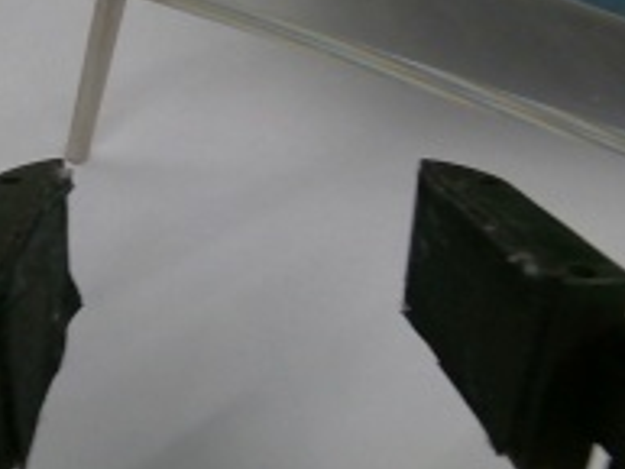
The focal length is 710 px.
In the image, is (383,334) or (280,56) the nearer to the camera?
(383,334)

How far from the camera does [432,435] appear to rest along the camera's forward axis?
0.151m

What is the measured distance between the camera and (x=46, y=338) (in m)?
0.082

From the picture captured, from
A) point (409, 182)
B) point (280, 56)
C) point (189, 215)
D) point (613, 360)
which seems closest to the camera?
point (613, 360)

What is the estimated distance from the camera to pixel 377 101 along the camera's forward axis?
0.706ft

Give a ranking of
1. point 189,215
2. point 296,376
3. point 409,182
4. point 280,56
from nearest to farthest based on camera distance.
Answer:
point 296,376
point 189,215
point 409,182
point 280,56

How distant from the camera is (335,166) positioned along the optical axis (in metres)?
0.194

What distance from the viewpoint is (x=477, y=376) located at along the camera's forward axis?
0.093 metres

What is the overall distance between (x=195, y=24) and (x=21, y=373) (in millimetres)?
169

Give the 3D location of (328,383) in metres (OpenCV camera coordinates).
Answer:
(0.003, 0.031, 0.152)

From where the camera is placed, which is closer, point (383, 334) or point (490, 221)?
point (490, 221)

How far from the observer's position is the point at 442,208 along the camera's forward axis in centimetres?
9.8

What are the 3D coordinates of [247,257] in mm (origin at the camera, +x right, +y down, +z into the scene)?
(-16, 5, 168)

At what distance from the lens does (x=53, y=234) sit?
8.5cm

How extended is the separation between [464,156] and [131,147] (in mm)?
94

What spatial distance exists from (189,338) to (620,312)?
9.2cm

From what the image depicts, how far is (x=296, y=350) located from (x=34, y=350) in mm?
83

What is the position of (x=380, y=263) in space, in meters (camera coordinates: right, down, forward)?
(0.016, 0.007, 0.176)

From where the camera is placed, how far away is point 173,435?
136 mm

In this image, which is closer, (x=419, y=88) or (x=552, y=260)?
(x=552, y=260)

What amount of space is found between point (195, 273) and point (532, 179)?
10.3 cm

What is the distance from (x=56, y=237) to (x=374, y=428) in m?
0.086

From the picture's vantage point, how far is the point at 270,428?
0.467 ft
